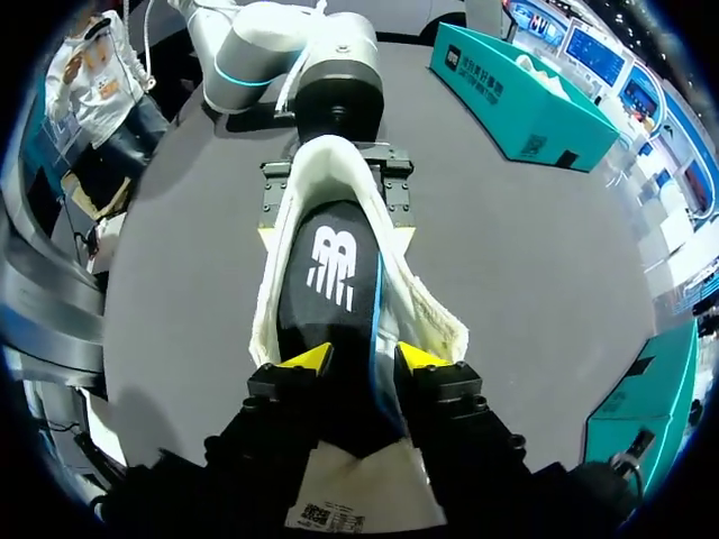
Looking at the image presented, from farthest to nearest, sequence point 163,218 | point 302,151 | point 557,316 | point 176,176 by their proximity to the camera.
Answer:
1. point 176,176
2. point 163,218
3. point 557,316
4. point 302,151

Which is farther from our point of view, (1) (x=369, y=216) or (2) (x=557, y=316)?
(2) (x=557, y=316)

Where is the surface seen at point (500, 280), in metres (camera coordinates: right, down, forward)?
(0.143, 0.022, 0.217)

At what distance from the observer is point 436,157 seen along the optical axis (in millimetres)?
284

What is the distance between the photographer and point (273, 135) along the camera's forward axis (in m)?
0.295

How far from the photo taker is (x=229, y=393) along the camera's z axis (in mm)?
164

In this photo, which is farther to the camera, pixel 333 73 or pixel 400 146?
pixel 400 146

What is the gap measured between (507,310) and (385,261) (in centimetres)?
16.1

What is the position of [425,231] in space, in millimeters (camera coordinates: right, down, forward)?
(64, -28, 236)

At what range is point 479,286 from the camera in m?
0.214

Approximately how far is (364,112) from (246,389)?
244 mm

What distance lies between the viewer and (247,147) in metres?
0.285

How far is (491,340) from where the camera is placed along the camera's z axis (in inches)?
7.57

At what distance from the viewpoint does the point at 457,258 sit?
0.739 feet

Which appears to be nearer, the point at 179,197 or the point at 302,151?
the point at 302,151

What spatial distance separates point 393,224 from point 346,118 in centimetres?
8.8

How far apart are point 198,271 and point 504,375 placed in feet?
1.069

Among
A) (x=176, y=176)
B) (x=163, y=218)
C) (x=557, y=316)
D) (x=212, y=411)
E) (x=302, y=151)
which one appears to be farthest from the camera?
(x=176, y=176)

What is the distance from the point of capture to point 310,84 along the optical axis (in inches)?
4.97

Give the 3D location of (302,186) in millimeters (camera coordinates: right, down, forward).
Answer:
(-35, -42, 131)

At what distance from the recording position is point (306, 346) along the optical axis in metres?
0.121

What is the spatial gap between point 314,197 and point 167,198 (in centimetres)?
27.2

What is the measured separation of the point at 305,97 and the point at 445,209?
0.184m
